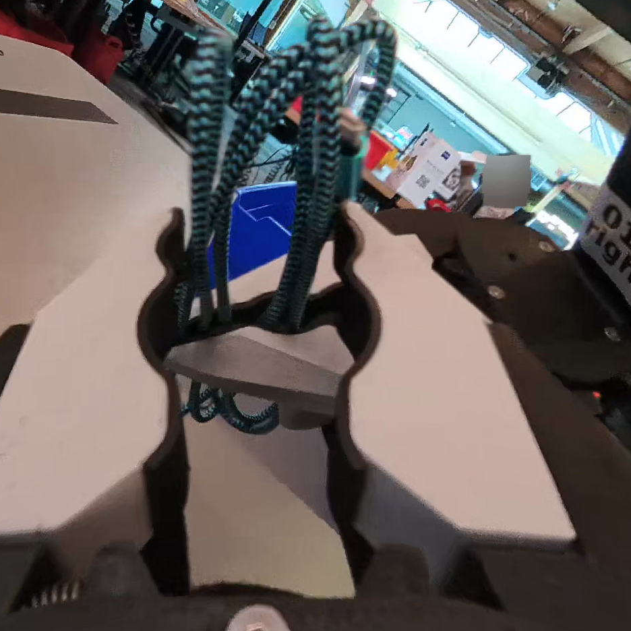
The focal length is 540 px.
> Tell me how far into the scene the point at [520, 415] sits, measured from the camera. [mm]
around 81 mm
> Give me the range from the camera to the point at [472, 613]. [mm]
around 56 mm
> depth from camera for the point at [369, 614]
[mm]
around 55 mm
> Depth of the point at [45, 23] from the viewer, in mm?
around 2546 mm
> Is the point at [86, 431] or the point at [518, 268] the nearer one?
the point at [86, 431]
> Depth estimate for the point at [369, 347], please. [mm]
around 90 mm
